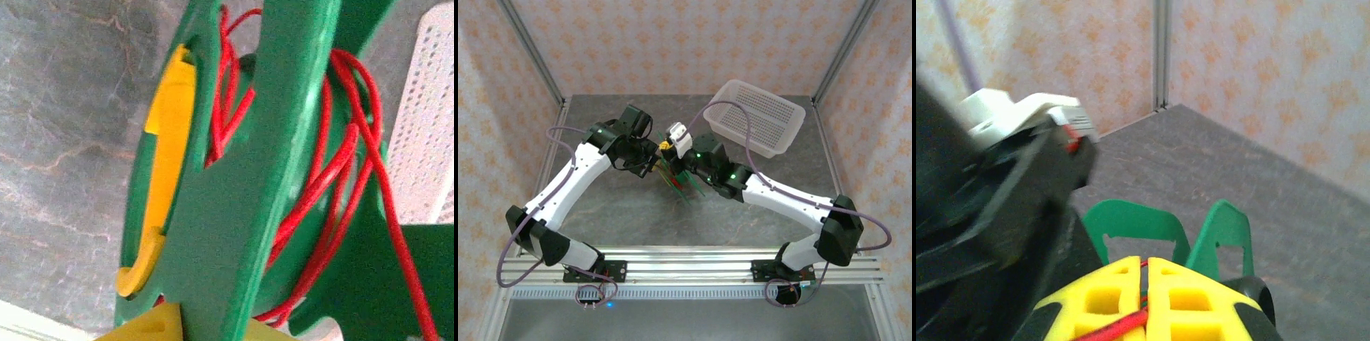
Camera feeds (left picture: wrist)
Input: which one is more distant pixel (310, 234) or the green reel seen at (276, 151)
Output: pixel (310, 234)
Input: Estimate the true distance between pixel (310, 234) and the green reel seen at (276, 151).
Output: 3.5 in
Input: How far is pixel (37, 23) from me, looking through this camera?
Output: 9.1 in
